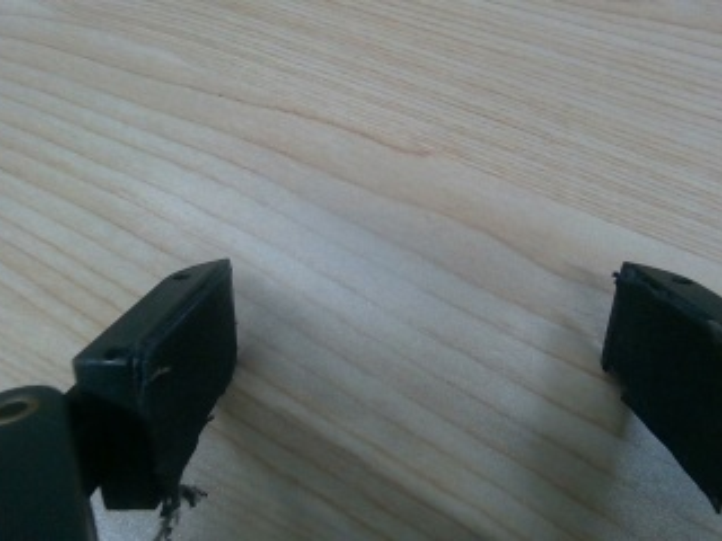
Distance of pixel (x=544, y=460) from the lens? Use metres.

0.105 m

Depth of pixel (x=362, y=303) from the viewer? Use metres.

0.122 m

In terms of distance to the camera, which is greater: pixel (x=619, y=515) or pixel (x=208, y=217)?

Pixel (x=208, y=217)

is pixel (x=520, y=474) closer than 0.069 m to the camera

No

